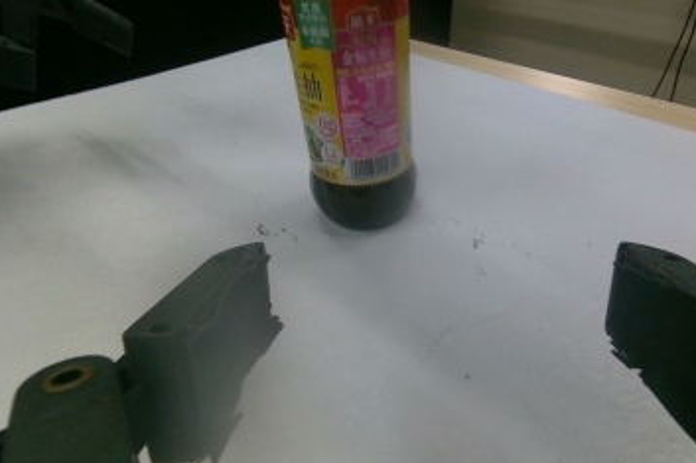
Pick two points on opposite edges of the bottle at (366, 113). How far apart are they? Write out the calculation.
Real size ≈ 5.6 cm
Edges: (302, 116), (408, 112)
Size in the image = √((408 − 302)² + (116 − 112)²) = 106 px
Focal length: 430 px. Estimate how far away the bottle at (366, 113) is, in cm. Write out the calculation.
Distance from the camera = focal length × real size / size in the image = 430 × 5.6 / 106 = 22.7 cm
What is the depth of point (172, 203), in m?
0.300
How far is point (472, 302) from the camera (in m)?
0.221
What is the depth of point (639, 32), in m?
1.313
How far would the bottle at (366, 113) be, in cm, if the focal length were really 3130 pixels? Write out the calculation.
Distance from the camera = focal length × real size / size in the image = 3130 × 5.6 / 106 = 165.4 cm
